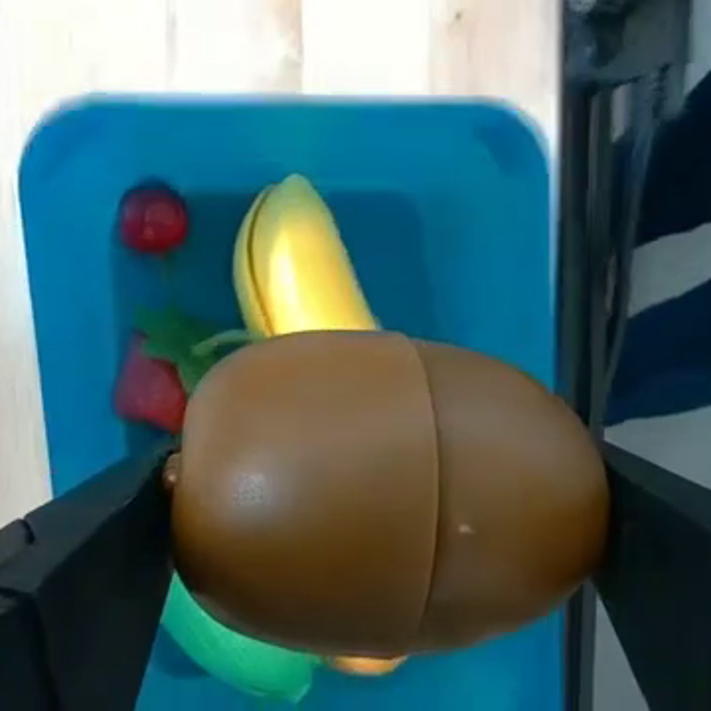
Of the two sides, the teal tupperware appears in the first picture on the left.
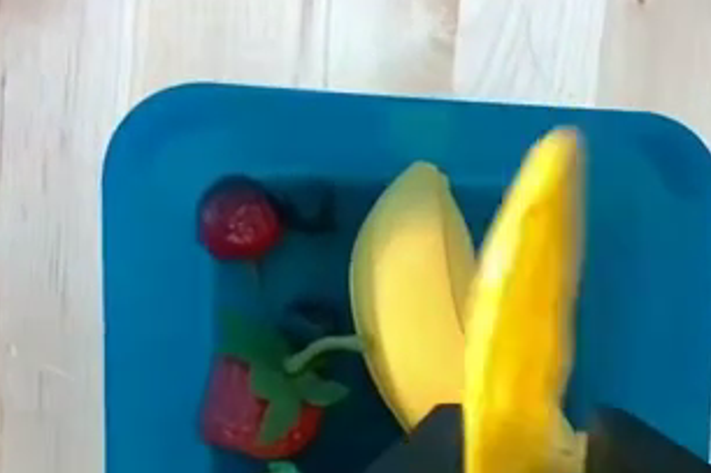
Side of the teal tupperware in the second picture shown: right.
